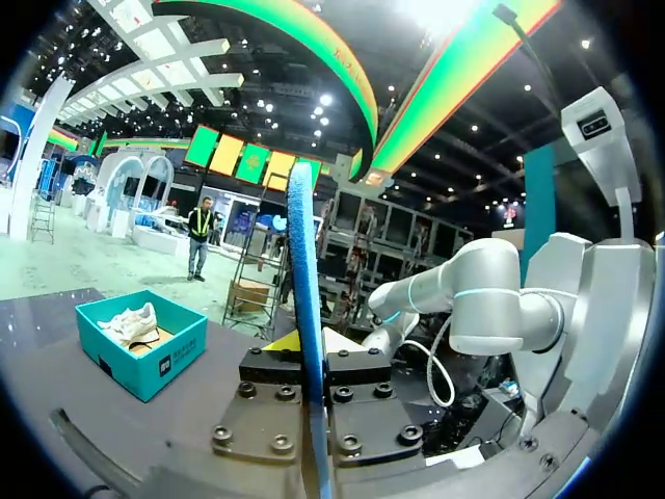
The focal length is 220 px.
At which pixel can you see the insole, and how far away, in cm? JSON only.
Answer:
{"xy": [303, 311], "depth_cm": 7.9}

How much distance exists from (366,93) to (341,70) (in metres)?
0.86

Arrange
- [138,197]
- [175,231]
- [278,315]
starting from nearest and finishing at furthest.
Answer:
[278,315], [138,197], [175,231]

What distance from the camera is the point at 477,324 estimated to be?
0.25 metres

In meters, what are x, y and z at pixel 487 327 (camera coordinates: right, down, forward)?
(0.233, 0.113, 0.236)

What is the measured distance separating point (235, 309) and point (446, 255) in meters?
2.91

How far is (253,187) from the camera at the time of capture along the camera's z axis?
6.49 meters

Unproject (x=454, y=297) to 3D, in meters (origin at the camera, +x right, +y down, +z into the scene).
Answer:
(0.215, 0.081, 0.314)

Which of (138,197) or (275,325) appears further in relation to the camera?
(138,197)

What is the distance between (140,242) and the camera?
12.926 feet

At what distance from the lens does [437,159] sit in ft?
17.43

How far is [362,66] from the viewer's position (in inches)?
128.98

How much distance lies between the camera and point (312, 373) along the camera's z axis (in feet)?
0.26

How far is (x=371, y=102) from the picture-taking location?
3969 mm

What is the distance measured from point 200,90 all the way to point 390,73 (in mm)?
4826

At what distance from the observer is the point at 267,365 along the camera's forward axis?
74mm

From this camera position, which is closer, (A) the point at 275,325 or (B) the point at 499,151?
(A) the point at 275,325

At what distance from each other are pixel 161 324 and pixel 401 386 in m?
2.28
